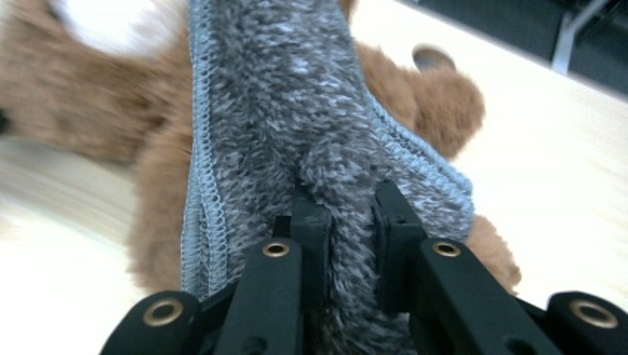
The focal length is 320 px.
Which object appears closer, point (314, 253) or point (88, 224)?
point (314, 253)

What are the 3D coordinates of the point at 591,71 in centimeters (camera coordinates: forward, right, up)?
(141.5, 123.8, 47.5)

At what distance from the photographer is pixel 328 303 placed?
3.23 inches

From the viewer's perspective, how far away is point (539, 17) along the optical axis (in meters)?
1.617

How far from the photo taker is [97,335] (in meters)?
0.183

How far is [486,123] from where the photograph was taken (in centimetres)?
31.0

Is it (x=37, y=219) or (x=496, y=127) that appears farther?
(x=496, y=127)

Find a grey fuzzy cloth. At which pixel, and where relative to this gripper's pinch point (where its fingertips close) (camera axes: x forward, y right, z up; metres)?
(296, 104), offset (-0.023, -0.013, 0.029)

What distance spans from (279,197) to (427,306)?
0.050 m

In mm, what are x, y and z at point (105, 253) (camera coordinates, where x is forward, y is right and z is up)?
(204, -132, -48)

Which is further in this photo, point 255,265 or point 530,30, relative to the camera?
point 530,30

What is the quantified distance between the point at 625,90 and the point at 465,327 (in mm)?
1923

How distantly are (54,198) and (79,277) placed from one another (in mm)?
60

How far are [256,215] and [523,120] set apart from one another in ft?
1.071

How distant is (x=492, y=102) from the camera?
12.82 inches

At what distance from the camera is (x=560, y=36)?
150.7 centimetres

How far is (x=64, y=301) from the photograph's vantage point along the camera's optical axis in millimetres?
188

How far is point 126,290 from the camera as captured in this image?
7.71 inches
